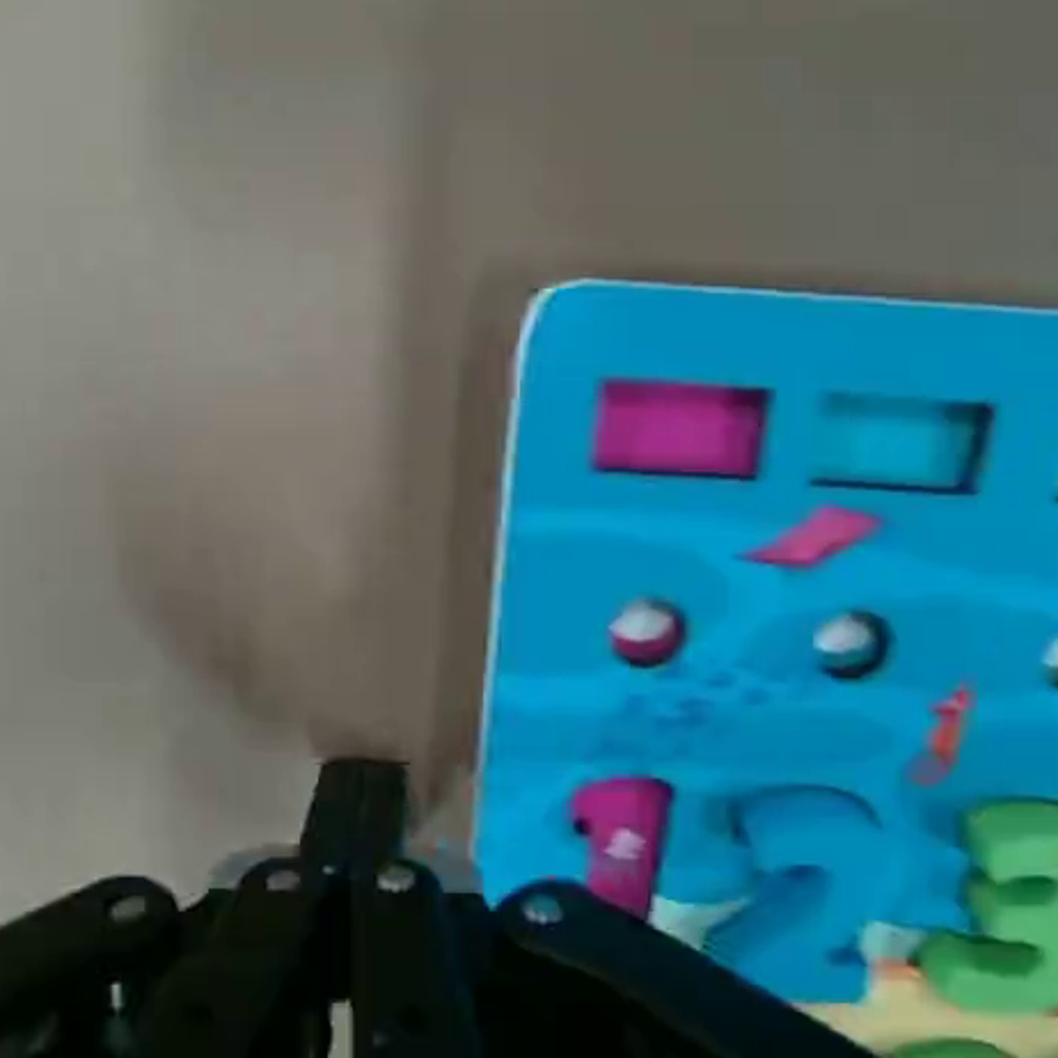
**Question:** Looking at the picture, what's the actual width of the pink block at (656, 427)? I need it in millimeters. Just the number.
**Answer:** 13

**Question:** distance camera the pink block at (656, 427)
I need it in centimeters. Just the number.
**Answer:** 13.3

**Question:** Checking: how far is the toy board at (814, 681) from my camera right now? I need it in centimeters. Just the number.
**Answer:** 14.3

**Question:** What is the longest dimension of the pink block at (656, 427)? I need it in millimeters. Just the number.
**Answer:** 24

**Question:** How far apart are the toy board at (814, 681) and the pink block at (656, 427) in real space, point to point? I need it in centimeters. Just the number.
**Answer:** 5.0

